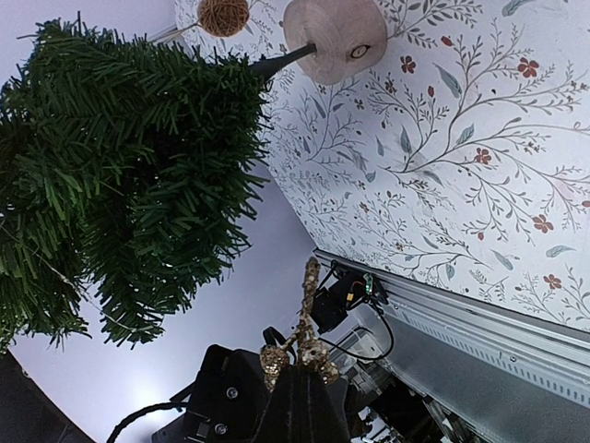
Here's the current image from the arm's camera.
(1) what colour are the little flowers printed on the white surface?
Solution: The printed flowers are a rusty red.
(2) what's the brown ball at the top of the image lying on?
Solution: It's lying on the white surface with the floral pattern.
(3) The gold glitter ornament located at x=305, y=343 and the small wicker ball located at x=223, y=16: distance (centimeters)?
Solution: In the real scene, the gold glitter ornament located at x=305, y=343 and the small wicker ball located at x=223, y=16 are separated by 30.9 centimetres, point to point.
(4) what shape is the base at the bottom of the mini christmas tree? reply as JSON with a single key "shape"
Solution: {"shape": "cylinder"}
